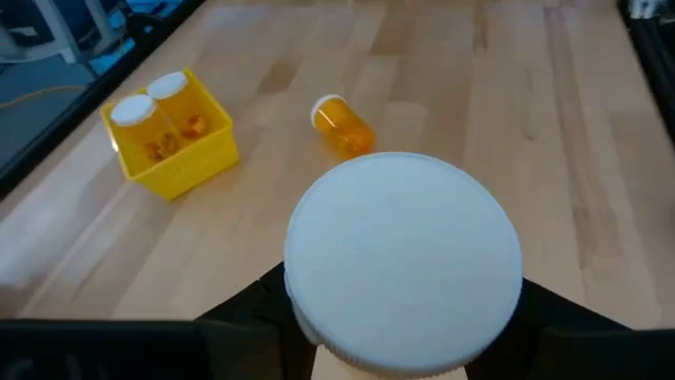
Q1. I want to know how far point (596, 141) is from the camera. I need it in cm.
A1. approx. 35.8cm

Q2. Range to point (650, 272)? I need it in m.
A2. approx. 0.268m

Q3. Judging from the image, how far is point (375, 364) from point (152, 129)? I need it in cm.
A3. approx. 39.7cm

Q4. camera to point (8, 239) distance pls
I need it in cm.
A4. approx. 37.6cm

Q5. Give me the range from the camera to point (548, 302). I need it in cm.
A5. approx. 6.4cm

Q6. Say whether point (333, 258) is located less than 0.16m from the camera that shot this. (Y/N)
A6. Y

